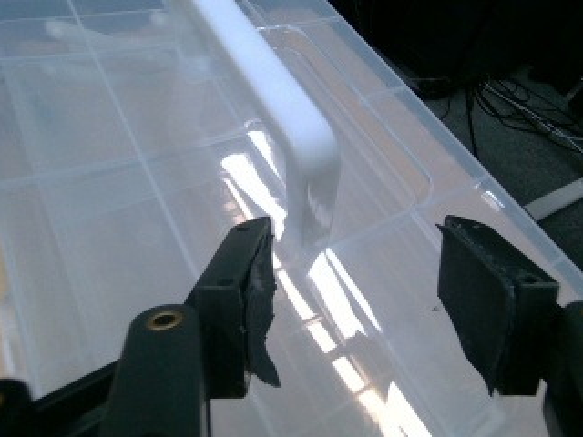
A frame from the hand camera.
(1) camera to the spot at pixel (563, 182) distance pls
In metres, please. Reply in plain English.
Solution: 1.42 m.
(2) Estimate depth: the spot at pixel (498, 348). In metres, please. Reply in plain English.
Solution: Around 0.07 m.
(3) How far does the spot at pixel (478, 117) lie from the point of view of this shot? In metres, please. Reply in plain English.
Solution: Roughly 1.57 m from the viewpoint.
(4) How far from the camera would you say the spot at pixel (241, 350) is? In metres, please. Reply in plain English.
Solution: 0.07 m.
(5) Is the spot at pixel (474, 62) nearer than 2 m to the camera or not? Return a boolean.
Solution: true
